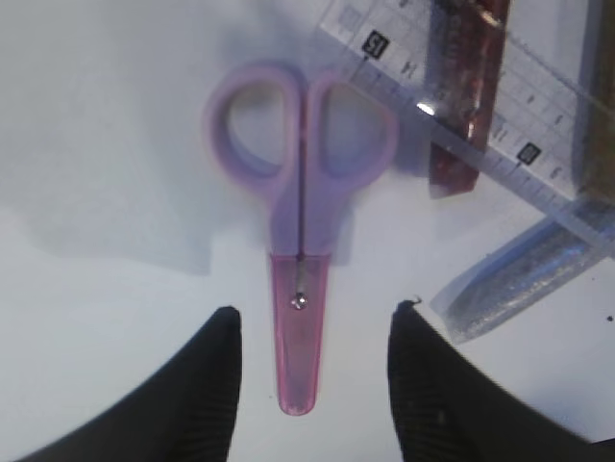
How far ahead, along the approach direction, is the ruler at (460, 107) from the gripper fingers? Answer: Approximately 1.9 cm.
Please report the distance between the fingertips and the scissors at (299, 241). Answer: Approximately 3.2 cm.
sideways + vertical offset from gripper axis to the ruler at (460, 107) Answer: Right 3.6 cm, then up 5.6 cm.
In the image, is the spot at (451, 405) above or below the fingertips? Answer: Below.
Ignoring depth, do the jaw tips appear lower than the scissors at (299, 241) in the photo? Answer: Yes.
